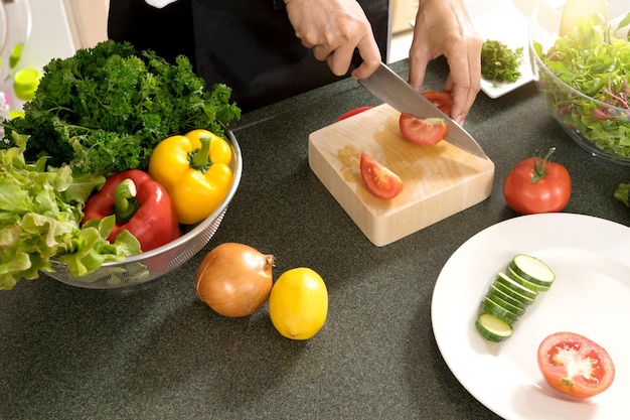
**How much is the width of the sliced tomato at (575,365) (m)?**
around 0.077 meters

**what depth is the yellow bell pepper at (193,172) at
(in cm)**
around 103.5 centimeters

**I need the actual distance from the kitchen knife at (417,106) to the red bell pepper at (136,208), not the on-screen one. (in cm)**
around 34.5 centimeters

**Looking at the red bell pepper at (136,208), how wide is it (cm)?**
around 8.7 centimeters

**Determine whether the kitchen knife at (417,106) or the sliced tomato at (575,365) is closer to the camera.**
the sliced tomato

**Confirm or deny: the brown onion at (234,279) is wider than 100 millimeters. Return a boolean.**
false

